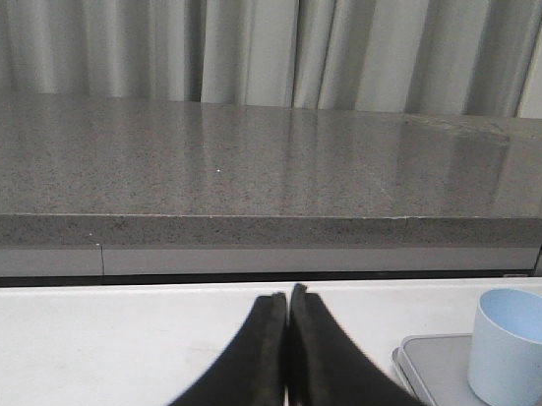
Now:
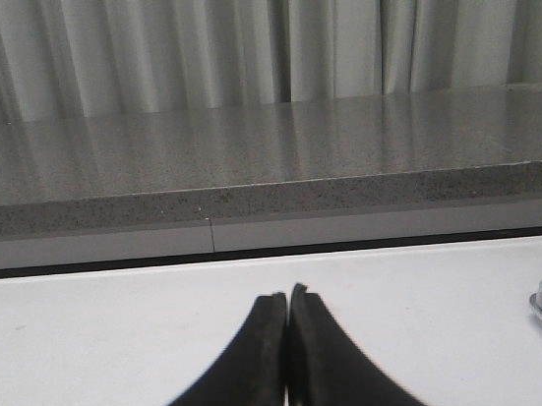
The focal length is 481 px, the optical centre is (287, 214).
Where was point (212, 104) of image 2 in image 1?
[116, 92]
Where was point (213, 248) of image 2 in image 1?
[103, 271]
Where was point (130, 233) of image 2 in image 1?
[10, 251]
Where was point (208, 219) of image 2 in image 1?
[98, 245]
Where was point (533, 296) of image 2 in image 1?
[396, 351]
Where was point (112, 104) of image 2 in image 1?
[1, 78]
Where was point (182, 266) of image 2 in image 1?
[67, 290]
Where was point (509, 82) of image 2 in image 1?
[406, 111]
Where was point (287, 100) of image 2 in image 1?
[197, 100]
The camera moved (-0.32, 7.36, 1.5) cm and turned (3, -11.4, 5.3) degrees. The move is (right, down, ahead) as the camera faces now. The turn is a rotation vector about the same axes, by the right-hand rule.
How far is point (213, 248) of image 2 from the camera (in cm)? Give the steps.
Same point in image 1: (103, 271)
Lens distortion: small
Without the rotation = (103, 271) rotated by (-3, 11.4, -5.3) degrees = (212, 305)
Shift in y = 305 − 248 = 57 px
Pixels from centre = 305 − 214 = 91 px
Depth = (focal length × move down − pixels from centre × move ahead) / shift = (481 × 7.36 − 91 × 1.5) / 57 = (3540.16 − 136.5) / 57 = 3403.66 / 57 = 59.7 cm
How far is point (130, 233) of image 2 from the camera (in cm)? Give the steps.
Same point in image 1: (10, 251)
Lens distortion: small
Without the rotation = (10, 251) rotated by (-3, 11.4, -5.3) degrees = (130, 291)
Shift in y = 291 − 233 = 58 px
Pixels from centre = 291 − 214 = 77 px
Depth = (focal length × move down − pixels from centre × move ahead) / shift = (481 × 7.36 − 77 × 1.5) / 58 = (3540.16 − 115.5) / 58 = 3424.66 / 58 = 59.0 cm
